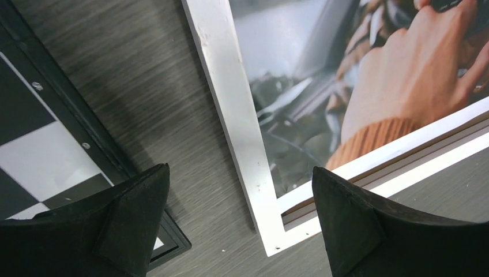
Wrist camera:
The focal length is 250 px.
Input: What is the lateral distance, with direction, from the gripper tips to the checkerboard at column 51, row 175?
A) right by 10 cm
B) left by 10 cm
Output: B
